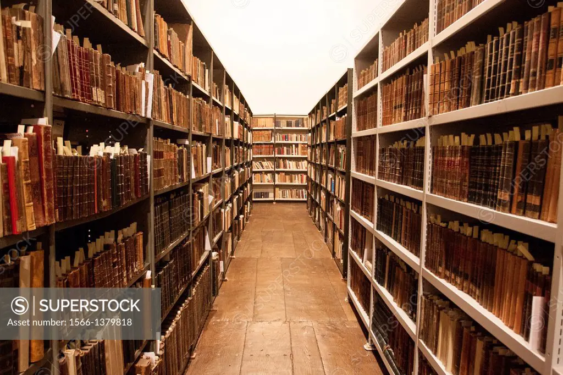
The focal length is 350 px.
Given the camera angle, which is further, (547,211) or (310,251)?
(310,251)

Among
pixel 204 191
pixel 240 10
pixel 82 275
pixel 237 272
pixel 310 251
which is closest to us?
pixel 82 275

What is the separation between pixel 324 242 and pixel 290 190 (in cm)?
365

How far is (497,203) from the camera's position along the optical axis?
1206mm

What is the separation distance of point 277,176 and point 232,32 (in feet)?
11.7

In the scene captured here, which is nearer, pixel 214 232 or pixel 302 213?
pixel 214 232

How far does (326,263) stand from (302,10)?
5.88 m

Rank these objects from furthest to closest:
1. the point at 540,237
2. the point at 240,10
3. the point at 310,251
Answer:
1. the point at 240,10
2. the point at 310,251
3. the point at 540,237

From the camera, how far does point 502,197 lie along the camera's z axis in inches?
46.6

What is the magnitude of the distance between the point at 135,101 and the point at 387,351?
206cm

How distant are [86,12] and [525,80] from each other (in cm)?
158

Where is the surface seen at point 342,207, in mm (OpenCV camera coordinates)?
(732, 233, 4133)

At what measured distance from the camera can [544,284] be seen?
1.00 m

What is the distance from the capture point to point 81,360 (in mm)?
1180

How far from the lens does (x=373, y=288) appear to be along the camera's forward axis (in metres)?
2.54

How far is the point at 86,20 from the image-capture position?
1.46 metres

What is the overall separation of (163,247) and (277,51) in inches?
289

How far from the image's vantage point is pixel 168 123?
6.64 feet

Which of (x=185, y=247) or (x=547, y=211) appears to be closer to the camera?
(x=547, y=211)

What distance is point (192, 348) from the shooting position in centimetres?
246

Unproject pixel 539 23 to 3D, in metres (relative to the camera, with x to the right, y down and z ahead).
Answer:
(0.78, -0.50, 1.05)

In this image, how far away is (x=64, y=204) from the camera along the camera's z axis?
3.49 feet

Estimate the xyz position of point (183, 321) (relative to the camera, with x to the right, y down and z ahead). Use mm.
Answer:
(-632, 862, 2229)
